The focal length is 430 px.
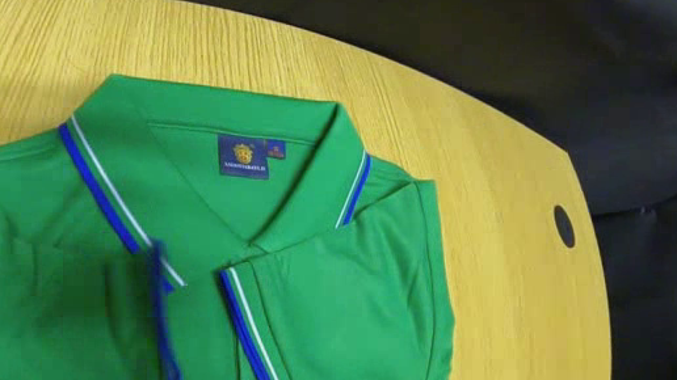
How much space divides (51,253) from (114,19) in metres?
0.173

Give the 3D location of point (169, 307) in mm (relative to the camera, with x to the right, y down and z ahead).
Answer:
(-68, 54, 155)

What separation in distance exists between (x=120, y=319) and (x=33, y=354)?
0.128 feet

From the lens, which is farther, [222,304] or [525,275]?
[525,275]

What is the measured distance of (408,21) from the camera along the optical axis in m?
0.312

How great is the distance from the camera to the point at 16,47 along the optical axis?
170 millimetres

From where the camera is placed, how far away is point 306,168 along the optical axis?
22.0 cm

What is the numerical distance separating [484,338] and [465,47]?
265 mm

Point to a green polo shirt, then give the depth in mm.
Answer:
(32, 343), 114 mm

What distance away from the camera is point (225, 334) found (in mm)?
164

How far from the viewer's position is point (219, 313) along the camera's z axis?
16.6 centimetres

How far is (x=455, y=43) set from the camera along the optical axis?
34.3cm

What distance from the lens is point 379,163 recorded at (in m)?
0.265

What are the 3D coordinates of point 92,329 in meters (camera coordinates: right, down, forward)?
(-0.093, 0.060, 0.132)

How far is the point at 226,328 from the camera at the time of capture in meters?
0.165

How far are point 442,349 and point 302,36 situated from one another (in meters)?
0.254

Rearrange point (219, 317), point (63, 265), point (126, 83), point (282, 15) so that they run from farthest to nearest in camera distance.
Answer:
point (282, 15) → point (126, 83) → point (219, 317) → point (63, 265)

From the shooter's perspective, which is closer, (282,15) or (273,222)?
(273,222)
